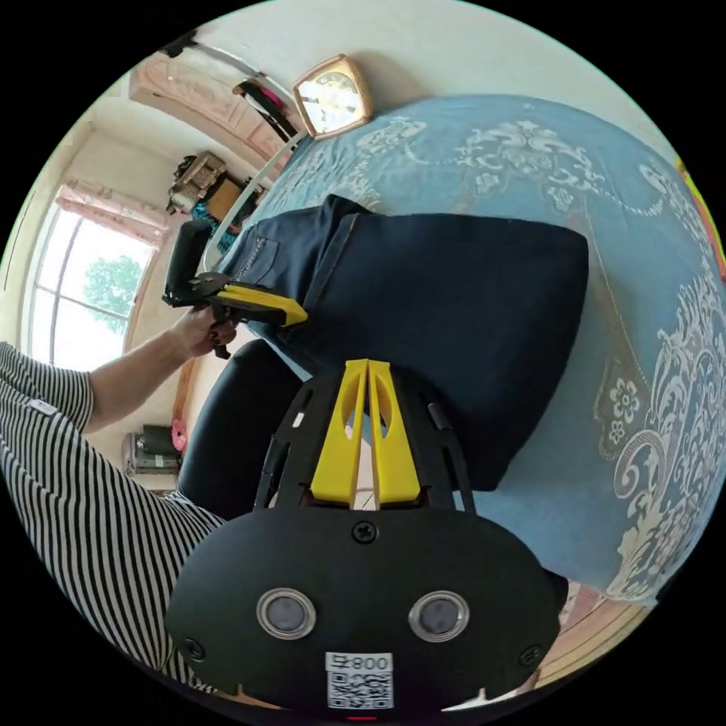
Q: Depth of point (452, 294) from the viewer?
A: Roughly 20.1 cm from the viewpoint.
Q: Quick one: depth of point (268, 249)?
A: Roughly 46.1 cm from the viewpoint.
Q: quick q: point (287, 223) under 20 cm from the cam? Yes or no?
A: No
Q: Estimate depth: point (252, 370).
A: Its depth is about 37.5 cm.
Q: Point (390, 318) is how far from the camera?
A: Roughly 23.6 cm.
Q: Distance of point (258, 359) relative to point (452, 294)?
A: Approximately 35.9 cm.
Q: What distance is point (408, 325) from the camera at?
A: The depth is 22.3 cm.
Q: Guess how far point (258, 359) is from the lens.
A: Approximately 38.7 cm.
